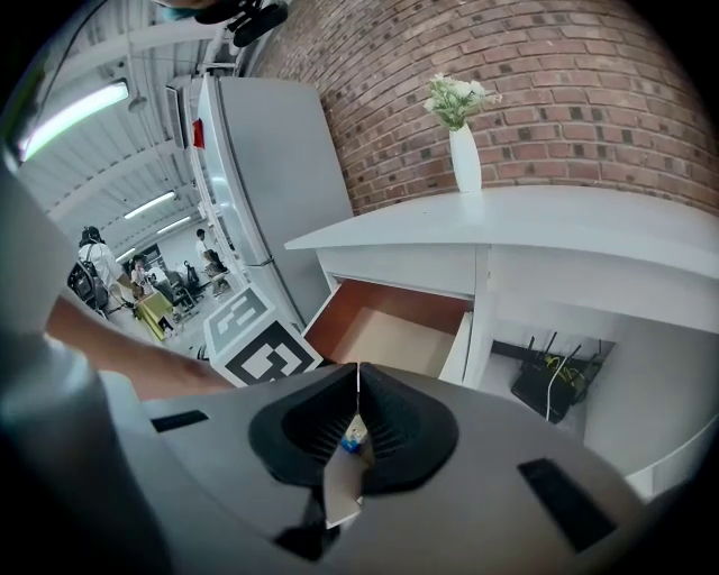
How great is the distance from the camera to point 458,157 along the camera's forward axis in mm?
362

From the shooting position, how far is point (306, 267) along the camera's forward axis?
2.377ft

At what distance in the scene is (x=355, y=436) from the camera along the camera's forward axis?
23.4cm

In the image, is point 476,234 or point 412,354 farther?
point 412,354

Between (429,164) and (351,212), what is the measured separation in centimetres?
45.8

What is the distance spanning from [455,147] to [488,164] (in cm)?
19.1

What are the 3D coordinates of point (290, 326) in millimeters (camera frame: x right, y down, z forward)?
(-53, 32, 122)

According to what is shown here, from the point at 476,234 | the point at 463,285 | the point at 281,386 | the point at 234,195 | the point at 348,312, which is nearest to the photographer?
the point at 281,386

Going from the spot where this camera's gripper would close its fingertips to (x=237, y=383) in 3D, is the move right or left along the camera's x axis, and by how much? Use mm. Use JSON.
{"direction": "left", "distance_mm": 81}

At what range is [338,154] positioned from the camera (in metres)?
0.811

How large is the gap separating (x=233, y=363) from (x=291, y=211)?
2.210 feet

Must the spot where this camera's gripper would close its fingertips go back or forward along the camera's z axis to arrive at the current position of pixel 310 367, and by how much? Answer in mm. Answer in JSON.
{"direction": "forward", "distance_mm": 27}

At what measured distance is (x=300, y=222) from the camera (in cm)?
67.5

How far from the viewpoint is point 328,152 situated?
0.712 m

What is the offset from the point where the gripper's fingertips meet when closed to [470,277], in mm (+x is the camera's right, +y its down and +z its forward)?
(122, -59, 53)

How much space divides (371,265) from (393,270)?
42 millimetres

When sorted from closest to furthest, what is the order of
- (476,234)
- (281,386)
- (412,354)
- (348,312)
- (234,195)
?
(281,386) < (476,234) < (412,354) < (348,312) < (234,195)

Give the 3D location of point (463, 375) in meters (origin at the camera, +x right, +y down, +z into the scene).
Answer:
(0.171, 0.152, 0.236)

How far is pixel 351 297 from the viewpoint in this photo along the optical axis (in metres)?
0.425

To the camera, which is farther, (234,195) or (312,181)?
(312,181)

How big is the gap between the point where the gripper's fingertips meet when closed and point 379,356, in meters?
0.257

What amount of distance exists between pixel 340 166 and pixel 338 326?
0.886 metres

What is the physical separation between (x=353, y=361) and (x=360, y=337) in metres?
0.060

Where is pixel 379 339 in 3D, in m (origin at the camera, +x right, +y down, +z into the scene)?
(0.043, 0.124, 0.367)

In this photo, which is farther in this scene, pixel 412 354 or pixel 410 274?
pixel 412 354

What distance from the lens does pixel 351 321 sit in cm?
44.1

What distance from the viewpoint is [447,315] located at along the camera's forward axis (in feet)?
0.795
